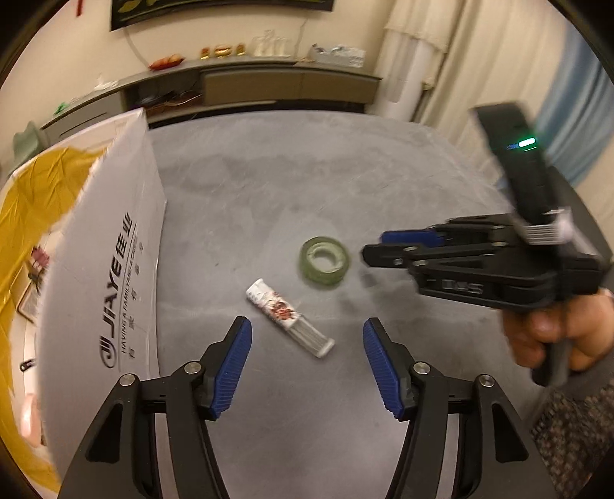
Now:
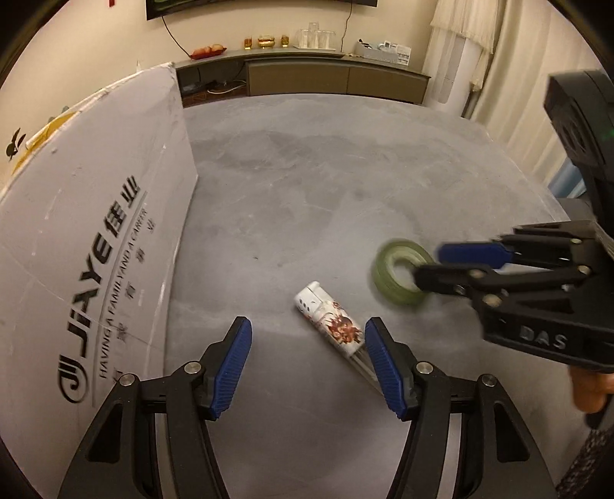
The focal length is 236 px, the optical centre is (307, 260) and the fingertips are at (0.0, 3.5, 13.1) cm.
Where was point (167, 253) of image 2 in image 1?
[152, 266]
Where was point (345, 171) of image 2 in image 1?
[286, 188]
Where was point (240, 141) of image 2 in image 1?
[198, 166]
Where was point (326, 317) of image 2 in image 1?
[269, 303]
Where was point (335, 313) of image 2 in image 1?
[275, 300]
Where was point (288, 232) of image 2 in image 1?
[240, 243]
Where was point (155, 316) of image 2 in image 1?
[149, 312]
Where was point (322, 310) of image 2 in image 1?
[265, 299]
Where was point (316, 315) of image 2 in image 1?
[261, 302]
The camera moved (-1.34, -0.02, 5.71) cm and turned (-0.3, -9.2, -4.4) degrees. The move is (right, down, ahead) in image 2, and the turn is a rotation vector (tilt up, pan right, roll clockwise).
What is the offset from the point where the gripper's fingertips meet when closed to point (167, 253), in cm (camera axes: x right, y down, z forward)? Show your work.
Same point in image 1: (152, 266)
Lens distortion: too large to triangulate
Estimated depth ≈ 13.6 cm
Right of the camera ≈ -9.1 cm
Down from the camera ≈ -0.5 cm
From the fingertips = (right, down, depth) - fingertips = (-9.1, -0.5, 13.6) - (0.0, 3.5, 13.1) = (-9.1, -4.0, 0.5) cm
Between the fingers? no
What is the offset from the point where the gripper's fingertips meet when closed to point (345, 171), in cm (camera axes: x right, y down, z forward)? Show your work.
Same point in image 1: (286, 188)
Lens distortion: too large to triangulate
Estimated depth ≈ 22.2 cm
Right of the camera ≈ 3.9 cm
Down from the camera ≈ -8.9 cm
From the fingertips = (right, down, depth) - fingertips = (3.9, -8.9, 22.2) - (0.0, 3.5, 13.1) = (3.9, -12.4, 9.1) cm
Between the fingers? no
